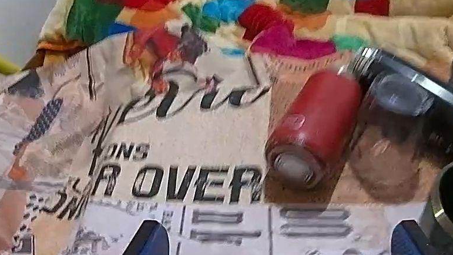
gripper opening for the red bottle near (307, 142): 5.7 cm
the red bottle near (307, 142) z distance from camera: 27.8 cm
